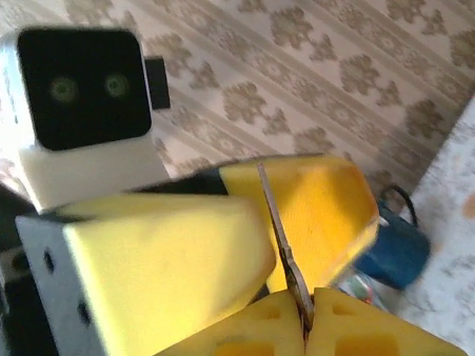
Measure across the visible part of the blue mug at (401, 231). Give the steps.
Real size ≈ 11.1 cm
Edges: (382, 283), (412, 204)
Size in pixels = √((412 − 382)² + (283 − 204)²) = 85 px
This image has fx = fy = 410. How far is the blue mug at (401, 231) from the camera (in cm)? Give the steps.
Distance = focal length × real size / size in pixels = 410 × 11.1 / 85 = 53.5 cm
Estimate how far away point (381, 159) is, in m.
0.70
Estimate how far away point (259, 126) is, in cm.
66.9
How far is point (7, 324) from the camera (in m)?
0.11
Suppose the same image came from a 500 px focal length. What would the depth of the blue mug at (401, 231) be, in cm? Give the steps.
Distance = focal length × real size / size in pixels = 500 × 11.1 / 85 = 65.3 cm
